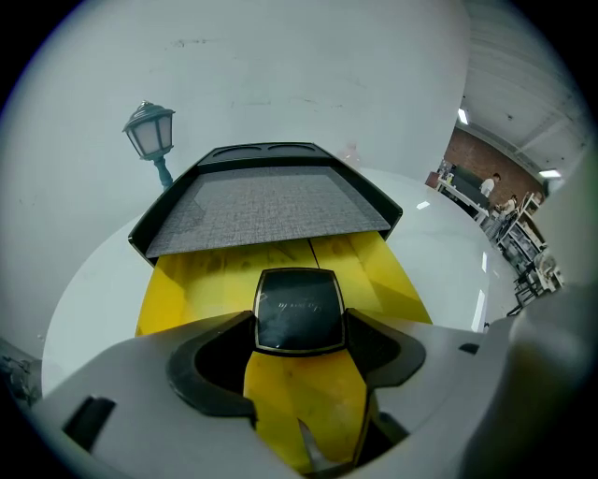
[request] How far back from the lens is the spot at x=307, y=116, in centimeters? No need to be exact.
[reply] Depth: 29 centimeters.
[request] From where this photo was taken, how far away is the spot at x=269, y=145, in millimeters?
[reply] Somewhere near 228 millimeters.
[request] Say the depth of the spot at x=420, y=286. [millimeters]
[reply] Estimated at 138 millimeters.
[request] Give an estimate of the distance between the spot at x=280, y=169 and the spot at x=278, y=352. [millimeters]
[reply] The distance is about 202 millimeters.
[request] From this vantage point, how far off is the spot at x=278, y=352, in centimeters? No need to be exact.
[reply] Its depth is about 9 centimeters.
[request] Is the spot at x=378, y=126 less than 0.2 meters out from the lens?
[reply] No.
